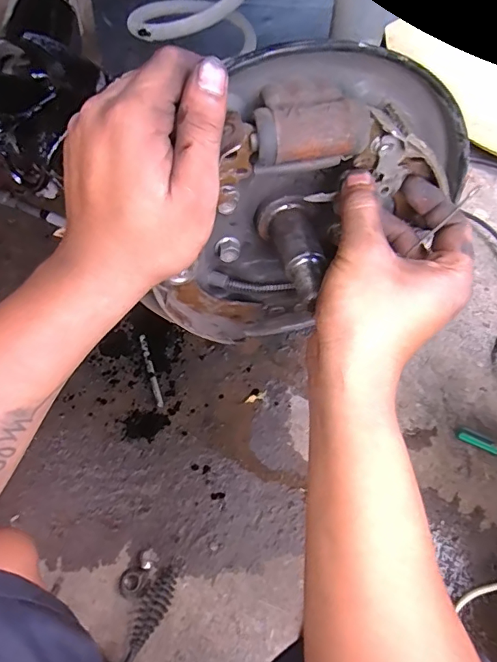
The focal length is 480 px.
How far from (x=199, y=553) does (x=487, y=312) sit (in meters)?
0.647

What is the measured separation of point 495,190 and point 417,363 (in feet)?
1.611

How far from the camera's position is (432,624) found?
0.711ft

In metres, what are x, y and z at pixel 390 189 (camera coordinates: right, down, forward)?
(0.088, -0.088, 0.295)

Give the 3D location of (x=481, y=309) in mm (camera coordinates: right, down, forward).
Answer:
(429, -40, 874)

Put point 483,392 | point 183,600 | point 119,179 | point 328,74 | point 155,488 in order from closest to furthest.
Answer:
point 119,179 → point 328,74 → point 183,600 → point 155,488 → point 483,392

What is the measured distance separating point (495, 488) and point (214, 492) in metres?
0.425

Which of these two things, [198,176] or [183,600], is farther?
[183,600]

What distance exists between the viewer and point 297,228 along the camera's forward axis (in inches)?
12.01

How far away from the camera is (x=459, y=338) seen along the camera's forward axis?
845 millimetres

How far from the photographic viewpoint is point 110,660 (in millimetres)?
598

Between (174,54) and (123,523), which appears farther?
(123,523)

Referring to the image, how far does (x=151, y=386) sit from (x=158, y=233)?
0.614 meters

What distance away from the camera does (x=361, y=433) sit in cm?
23.8

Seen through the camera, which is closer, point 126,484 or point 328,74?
point 328,74

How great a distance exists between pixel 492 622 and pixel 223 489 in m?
0.396

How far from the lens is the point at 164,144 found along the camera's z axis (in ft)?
0.713

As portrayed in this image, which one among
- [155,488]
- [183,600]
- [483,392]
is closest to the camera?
[183,600]

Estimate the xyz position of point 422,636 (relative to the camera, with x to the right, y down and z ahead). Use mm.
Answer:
(78, 137, 213)

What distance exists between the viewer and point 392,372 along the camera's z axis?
249 mm

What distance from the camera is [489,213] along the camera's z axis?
1.002 m

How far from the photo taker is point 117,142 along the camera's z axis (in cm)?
21.3

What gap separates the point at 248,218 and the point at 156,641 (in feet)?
1.858
